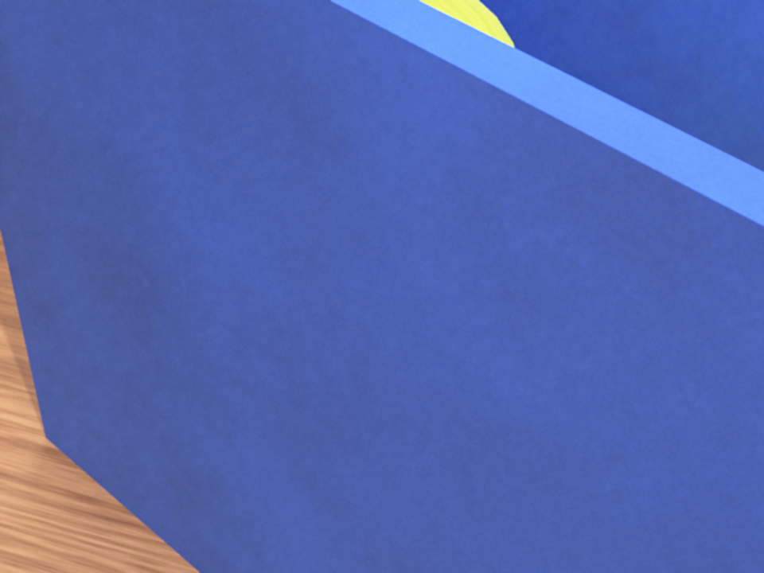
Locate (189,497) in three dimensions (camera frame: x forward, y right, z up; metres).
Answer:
(0.316, -0.057, -0.062)

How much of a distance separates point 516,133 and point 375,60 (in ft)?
0.090

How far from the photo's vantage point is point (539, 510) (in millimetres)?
204

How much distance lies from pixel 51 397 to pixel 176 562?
0.219 feet

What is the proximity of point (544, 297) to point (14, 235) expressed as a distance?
7.19 inches

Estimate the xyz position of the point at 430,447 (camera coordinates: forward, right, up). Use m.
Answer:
(0.218, 0.010, -0.033)

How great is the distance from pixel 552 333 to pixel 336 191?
0.157 ft

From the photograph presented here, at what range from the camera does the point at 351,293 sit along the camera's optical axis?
0.209 meters

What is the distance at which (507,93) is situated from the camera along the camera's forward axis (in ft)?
0.515

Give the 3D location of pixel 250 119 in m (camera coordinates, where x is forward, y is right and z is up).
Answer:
(0.201, -0.025, 0.031)

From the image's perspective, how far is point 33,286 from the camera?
31.1 centimetres

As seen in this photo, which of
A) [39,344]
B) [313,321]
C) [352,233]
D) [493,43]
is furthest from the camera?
[39,344]

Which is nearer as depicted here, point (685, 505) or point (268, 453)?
point (685, 505)

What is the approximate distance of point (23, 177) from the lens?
0.278 m

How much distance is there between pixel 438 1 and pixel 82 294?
0.406ft

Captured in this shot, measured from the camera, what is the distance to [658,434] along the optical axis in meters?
0.172

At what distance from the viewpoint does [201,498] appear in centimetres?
31.0

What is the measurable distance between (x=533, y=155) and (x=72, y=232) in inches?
6.11

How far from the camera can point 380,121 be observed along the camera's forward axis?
178mm

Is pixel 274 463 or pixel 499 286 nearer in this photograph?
pixel 499 286

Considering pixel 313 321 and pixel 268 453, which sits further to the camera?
pixel 268 453

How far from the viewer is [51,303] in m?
0.309

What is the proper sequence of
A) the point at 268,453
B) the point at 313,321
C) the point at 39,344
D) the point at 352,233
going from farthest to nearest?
the point at 39,344 > the point at 268,453 > the point at 313,321 > the point at 352,233
